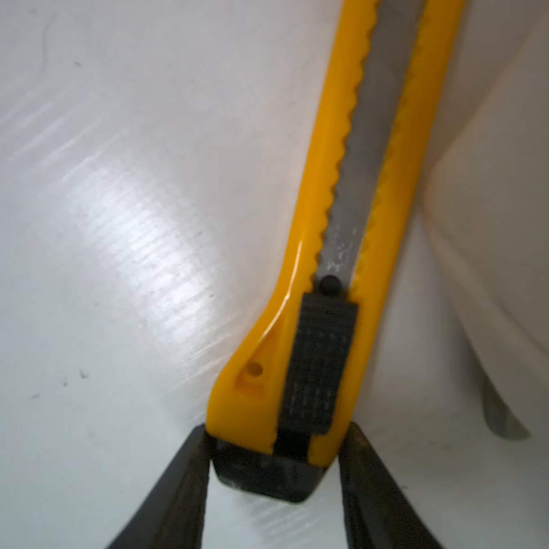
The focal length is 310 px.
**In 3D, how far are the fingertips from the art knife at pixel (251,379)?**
approx. 2.6 cm

